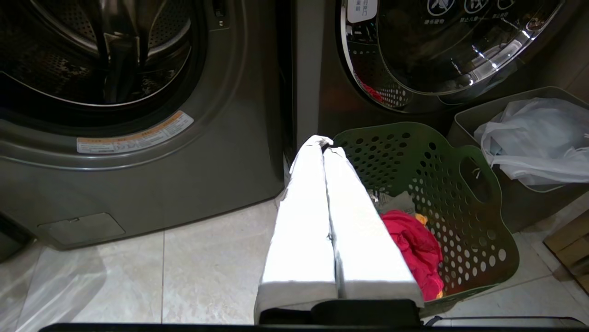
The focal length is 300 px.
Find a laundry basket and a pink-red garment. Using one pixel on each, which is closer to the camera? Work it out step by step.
Laundry basket: at (403, 158), depth ≈ 77.2 cm
Pink-red garment: at (414, 239), depth ≈ 65.2 cm
Depths: 65.2 < 77.2
Closer: pink-red garment
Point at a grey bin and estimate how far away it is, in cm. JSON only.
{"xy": [532, 202], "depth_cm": 62.8}
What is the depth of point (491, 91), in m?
0.75
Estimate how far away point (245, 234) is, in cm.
85.2
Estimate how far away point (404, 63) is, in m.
0.62
